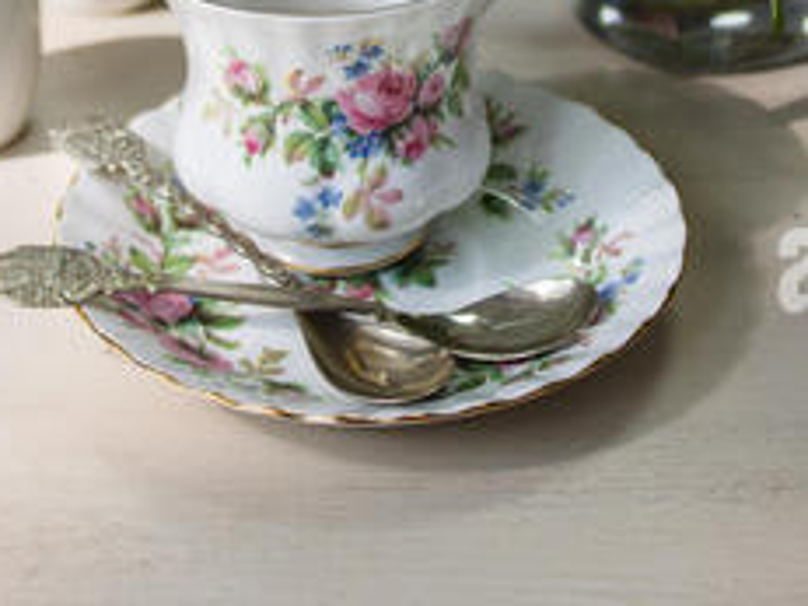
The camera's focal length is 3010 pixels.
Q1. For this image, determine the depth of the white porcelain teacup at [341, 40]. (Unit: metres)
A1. 0.671

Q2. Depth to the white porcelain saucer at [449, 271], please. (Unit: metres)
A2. 0.699

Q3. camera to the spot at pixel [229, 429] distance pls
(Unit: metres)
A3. 0.654

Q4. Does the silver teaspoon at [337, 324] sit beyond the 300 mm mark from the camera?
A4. yes

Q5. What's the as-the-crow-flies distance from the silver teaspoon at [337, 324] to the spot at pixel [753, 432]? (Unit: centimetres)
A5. 9.4

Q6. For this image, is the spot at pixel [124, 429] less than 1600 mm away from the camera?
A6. yes

